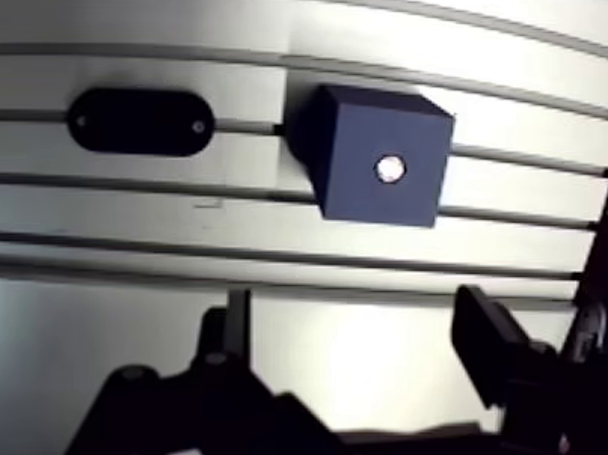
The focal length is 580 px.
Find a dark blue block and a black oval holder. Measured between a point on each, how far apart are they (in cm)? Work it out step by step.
Dark blue block: pixel (364, 128), depth ≈ 33.7 cm
Black oval holder: pixel (124, 121), depth ≈ 38.3 cm
Offset in the image plane ≈ 15.5 cm
Depth offset = 38.3 - 33.7 = 4.6 cm
Distance = √(offset in the image plane² + depth offset²) = √(15.5² + 4.6²) = 16.2 cm
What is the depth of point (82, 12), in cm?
36.4
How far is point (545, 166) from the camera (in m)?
0.426
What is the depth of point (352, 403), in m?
0.504
